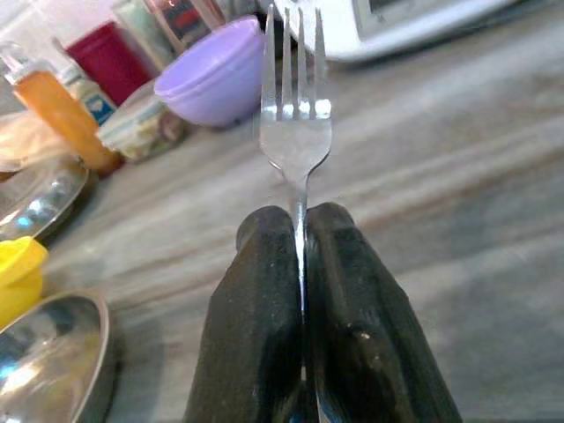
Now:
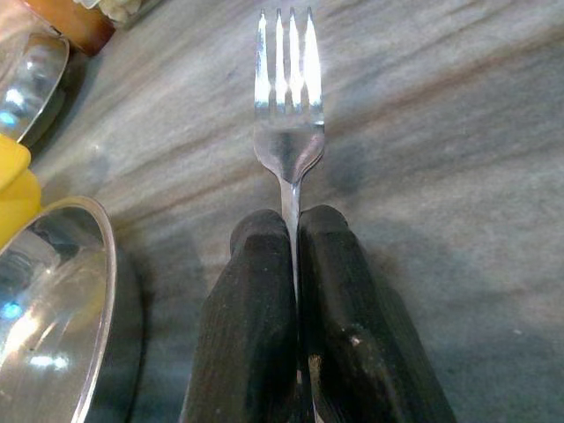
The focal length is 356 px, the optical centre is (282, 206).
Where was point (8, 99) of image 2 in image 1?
[31, 207]
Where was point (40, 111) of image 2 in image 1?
[54, 218]
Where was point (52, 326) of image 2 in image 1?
[32, 388]
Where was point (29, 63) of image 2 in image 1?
[54, 182]
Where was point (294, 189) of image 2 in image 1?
moved
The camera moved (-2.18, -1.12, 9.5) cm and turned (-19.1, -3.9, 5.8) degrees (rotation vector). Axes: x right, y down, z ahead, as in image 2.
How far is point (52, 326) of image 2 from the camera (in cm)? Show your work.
Same point in image 1: (32, 388)
Lens distortion: small
With the camera's turn undone = (32, 388) rotated by (19.1, 3.9, -5.8) degrees = (102, 271)
Parallax in y = 271 - 326 = -55 px
Pixels from centre = 271 - 206 = 65 px
Depth = (focal length * move down - pixels from centre * move ahead) / parallax = (356 * (-1.12) - 65 * 9.5) / (-55) = (-398.72 - 617.5) / (-55) = -1016.22 / (-55) = 18.5 cm
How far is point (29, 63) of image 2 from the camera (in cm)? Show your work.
Same point in image 1: (54, 182)
Lens distortion: small
With the camera's turn undone = (54, 182) rotated by (19.1, 3.9, -5.8) degrees = (65, 83)
Parallax in x = 65 - 29 = 36 px
Pixels from centre = 65 - 282 = -217 px
Depth = (focal length * move right - pixels from centre * move ahead) / parallax = (356 * (-2.18) - (-217) * 9.5) / 36 = (-776.08 - (-2061.5)) / 36 = 1285.42 / 36 = 35.7 cm
